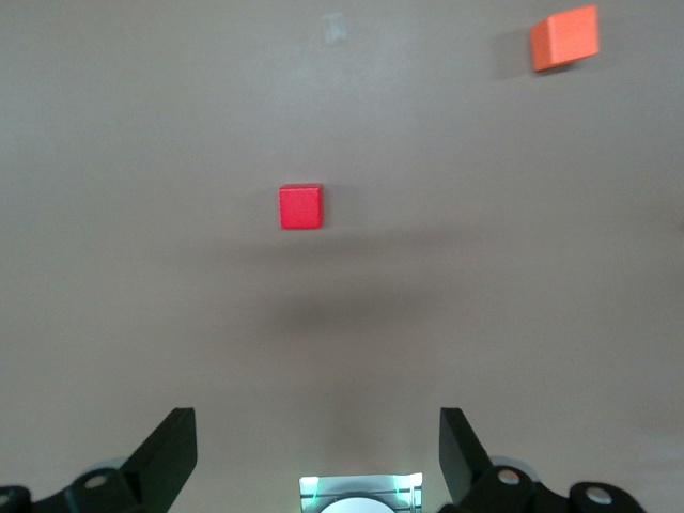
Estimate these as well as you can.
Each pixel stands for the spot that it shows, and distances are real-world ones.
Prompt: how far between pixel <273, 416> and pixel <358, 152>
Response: 40.3 cm

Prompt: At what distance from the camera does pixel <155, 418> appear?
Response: 62.1 cm

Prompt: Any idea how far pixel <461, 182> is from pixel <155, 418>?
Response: 55.9 cm

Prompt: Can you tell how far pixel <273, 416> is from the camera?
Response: 62.1 cm

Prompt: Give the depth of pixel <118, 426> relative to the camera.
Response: 62.6 cm

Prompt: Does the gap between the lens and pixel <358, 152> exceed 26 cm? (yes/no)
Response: yes

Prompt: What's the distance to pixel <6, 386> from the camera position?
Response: 60.6 cm

